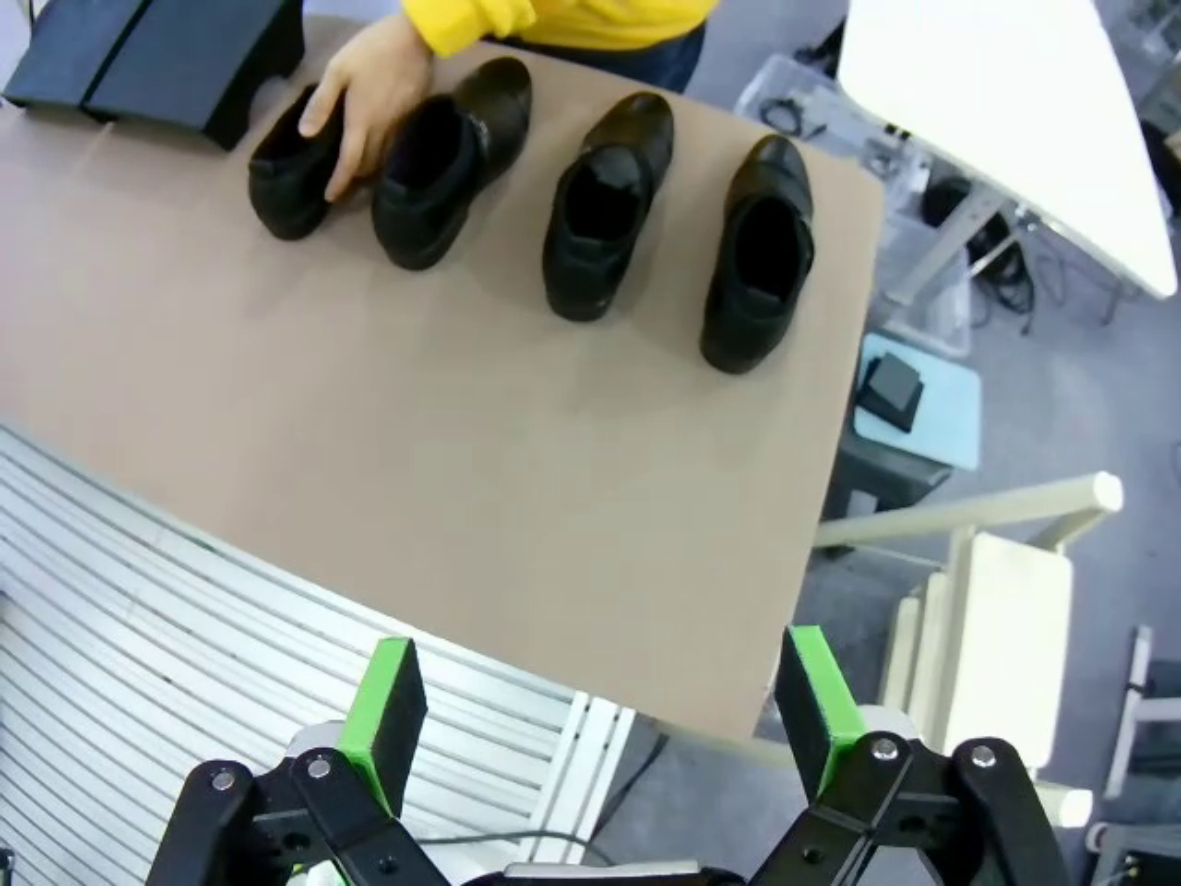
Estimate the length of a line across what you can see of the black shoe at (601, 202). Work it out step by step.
Actual size: about 7.5 cm
Endpoints: (559, 185), (645, 220)
Size in pixels = sqrt((645 - 559)^2 + (220 - 185)^2) = 93 px
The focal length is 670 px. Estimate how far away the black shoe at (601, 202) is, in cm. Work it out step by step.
Depth = focal length * actual size / size in pixels = 670 * 7.5 / 93 = 54.0 cm
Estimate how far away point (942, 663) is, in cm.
77.2
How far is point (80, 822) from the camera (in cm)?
51.2
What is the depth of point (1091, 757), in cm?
136.2
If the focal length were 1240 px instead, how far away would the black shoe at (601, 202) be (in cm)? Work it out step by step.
Depth = focal length * actual size / size in pixels = 1240 * 7.5 / 93 = 100.0 cm
